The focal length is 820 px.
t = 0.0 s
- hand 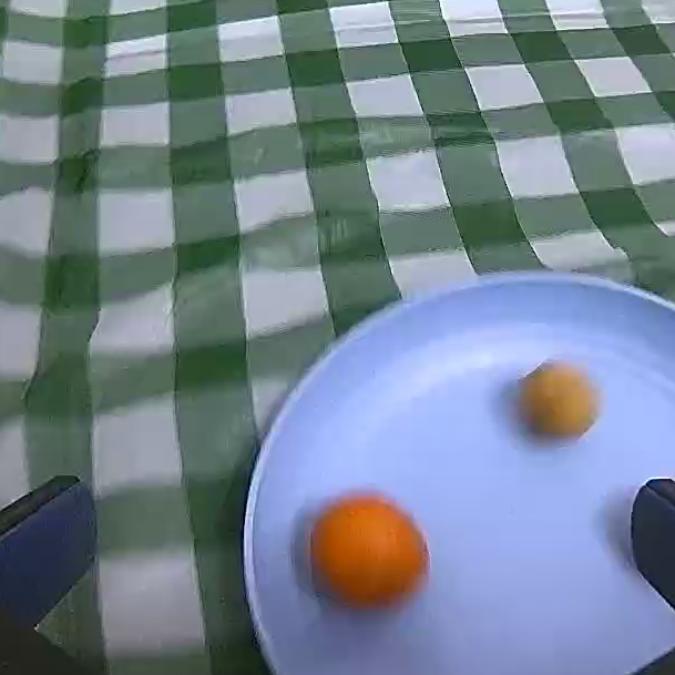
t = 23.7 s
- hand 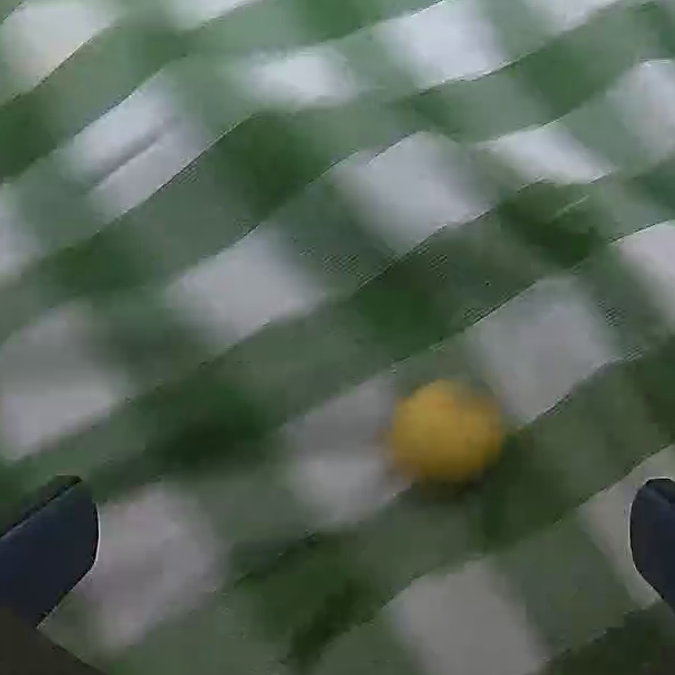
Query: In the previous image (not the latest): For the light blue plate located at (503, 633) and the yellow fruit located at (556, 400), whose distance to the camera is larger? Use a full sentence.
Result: Out of the light blue plate located at (503, 633) and the yellow fruit located at (556, 400), the one further from the camera is the yellow fruit.
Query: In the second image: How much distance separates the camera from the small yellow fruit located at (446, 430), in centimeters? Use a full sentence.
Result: The small yellow fruit located at (446, 430) is at a depth of 20cm.
